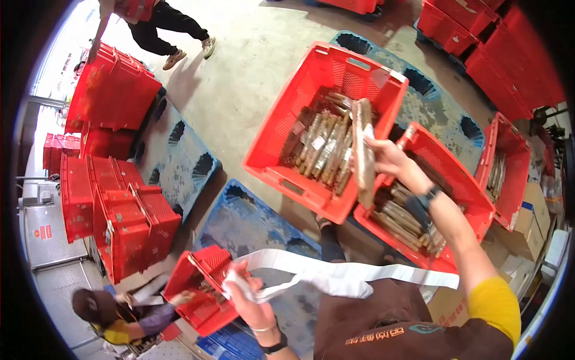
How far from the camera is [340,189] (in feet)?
2.92

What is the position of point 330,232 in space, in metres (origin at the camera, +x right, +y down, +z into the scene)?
(0.168, 0.263, 0.912)

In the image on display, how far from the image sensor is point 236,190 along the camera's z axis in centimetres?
109.5

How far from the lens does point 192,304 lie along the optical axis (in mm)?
1010

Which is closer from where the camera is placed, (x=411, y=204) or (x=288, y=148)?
(x=411, y=204)

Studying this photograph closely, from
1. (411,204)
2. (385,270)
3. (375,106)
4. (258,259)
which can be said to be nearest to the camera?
(411,204)

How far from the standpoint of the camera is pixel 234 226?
105.5cm

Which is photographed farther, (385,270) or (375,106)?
(375,106)

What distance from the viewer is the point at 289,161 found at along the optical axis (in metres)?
0.96

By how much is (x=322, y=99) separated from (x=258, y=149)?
466 mm

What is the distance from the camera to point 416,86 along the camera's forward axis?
0.82 m

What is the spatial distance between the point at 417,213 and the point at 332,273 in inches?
10.89

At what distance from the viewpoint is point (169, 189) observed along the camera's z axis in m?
1.17

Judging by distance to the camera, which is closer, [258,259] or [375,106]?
[258,259]

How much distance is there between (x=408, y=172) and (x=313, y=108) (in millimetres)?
652

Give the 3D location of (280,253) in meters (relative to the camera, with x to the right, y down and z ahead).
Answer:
(-0.045, 0.180, 0.433)

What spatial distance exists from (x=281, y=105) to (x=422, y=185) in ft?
1.89

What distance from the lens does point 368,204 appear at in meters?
0.40

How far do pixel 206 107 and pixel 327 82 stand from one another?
95.9 cm

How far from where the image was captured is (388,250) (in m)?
0.95

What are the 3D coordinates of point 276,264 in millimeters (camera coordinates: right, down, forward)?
(-54, 214, 438)

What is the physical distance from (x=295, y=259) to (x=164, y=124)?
1457 millimetres

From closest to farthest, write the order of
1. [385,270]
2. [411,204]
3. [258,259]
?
[411,204], [258,259], [385,270]
